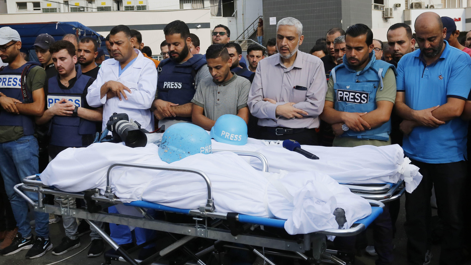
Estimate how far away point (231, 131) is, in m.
3.629
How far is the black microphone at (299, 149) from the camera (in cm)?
337.9
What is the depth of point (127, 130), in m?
3.500
